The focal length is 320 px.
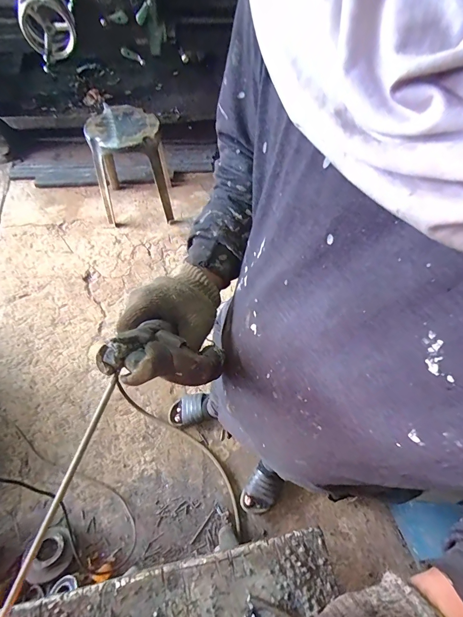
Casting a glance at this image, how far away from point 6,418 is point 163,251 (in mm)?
941

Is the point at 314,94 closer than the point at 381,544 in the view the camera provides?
Yes

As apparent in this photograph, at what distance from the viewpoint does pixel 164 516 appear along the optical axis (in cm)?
104.6

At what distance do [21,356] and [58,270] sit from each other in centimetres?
41.9

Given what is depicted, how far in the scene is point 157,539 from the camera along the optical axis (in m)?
1.014

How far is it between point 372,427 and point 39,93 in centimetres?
239.4

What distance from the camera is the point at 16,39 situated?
1520 mm

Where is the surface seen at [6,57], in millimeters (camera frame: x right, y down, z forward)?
(-1079, -1205, 1554)

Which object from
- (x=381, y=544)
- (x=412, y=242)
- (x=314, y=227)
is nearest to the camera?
(x=412, y=242)

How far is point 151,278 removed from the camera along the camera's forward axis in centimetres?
153.7

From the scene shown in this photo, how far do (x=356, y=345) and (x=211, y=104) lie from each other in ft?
7.203

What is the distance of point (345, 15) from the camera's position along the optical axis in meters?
0.142

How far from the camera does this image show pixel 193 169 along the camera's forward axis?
76.20 inches

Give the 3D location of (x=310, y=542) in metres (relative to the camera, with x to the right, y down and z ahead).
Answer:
(0.070, 0.206, 0.285)

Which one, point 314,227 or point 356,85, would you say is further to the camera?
point 314,227

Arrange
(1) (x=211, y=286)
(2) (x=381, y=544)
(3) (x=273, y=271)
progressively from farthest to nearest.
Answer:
1. (2) (x=381, y=544)
2. (1) (x=211, y=286)
3. (3) (x=273, y=271)

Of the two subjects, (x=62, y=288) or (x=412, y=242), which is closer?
(x=412, y=242)

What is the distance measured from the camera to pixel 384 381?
19.9cm

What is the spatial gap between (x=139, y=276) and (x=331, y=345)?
139.2 cm

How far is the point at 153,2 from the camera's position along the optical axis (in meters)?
1.471

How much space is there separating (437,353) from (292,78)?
0.172 metres

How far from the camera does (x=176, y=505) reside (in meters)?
1.063

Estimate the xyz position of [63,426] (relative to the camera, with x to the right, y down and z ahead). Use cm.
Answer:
(-60.9, 42.8, 117.3)
